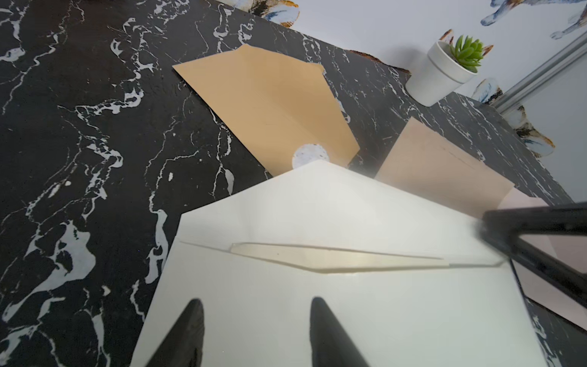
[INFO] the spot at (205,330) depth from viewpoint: 15.8 centimeters.
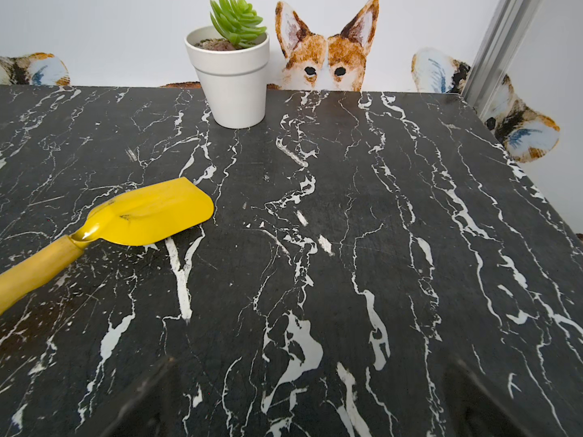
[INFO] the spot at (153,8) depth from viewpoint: 37.3 centimeters.
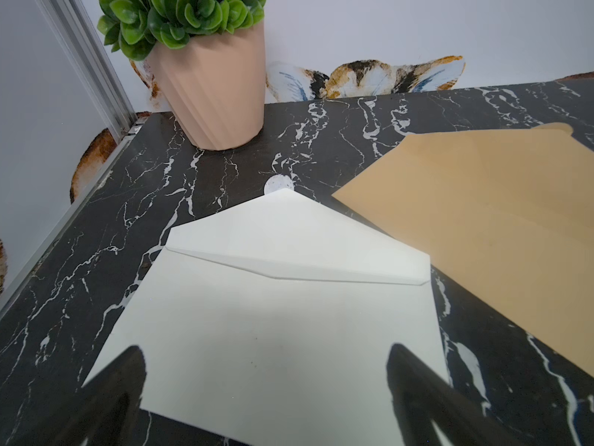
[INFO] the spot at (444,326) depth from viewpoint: 17.5 centimeters.
